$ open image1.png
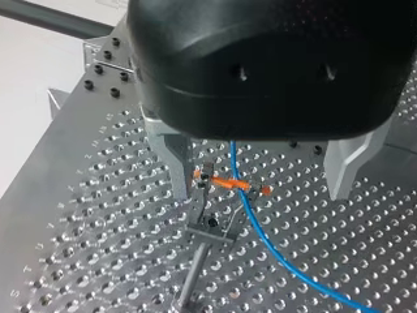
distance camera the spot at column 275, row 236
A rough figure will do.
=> 37 centimeters
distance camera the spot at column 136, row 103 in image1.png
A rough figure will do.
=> 45 centimeters
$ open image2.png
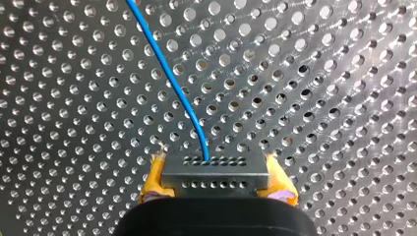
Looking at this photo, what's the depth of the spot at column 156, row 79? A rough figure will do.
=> 26 centimeters
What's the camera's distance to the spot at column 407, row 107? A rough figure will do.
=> 24 centimeters
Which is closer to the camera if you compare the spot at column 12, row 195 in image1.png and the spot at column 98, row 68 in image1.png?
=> the spot at column 12, row 195 in image1.png
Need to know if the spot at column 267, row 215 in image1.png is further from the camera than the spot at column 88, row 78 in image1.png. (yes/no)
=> no
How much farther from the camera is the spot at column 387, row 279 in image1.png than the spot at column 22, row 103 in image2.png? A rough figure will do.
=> 8 centimeters
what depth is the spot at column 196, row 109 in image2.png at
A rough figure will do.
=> 26 centimeters
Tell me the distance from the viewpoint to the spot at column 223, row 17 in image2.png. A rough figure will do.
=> 23 centimeters
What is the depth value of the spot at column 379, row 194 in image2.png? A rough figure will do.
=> 27 centimeters
